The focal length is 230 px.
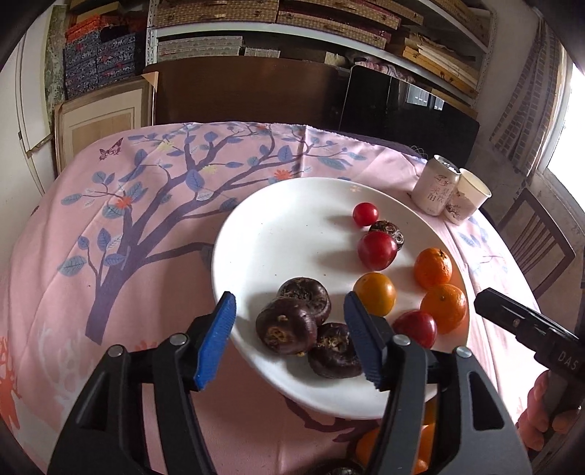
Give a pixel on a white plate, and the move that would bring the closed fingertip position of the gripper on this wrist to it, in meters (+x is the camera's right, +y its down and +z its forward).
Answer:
(278, 234), offset (-0.011, -0.041, 0.095)

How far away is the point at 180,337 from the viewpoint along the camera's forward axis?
7.2 centimetres

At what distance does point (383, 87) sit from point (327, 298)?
1057 millimetres

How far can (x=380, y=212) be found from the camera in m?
0.270

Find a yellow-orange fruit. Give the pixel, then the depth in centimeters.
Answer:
[375,294], 16.1 centimeters

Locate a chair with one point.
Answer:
[538, 249]

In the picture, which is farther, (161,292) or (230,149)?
(230,149)

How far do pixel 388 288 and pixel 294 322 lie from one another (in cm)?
8.3

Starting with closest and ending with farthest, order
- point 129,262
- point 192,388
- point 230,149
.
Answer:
1. point 192,388
2. point 129,262
3. point 230,149

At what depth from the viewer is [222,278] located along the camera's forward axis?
0.506 feet

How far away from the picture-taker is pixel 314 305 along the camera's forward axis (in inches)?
6.17

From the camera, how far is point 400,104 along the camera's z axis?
854 mm

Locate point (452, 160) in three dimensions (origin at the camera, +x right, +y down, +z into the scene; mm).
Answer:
(1028, -509, 1081)

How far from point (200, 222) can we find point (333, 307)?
162 millimetres

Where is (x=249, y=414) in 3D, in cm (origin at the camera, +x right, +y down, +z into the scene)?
(-2.8, 12.1, 12.1)

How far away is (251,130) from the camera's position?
0.412 meters

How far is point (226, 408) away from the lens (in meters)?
0.121

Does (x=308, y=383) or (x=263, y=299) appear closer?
(x=308, y=383)

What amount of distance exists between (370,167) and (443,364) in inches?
15.36

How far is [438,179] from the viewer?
0.282 metres
